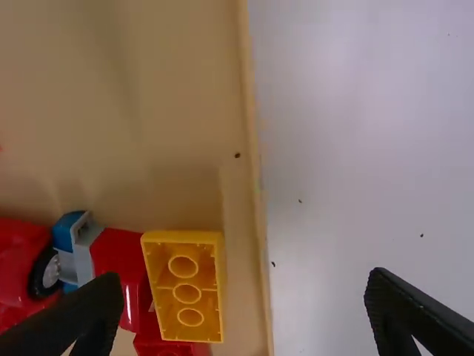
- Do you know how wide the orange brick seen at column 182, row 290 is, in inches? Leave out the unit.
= 1.3
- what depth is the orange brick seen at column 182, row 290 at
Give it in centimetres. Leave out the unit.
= 13.7
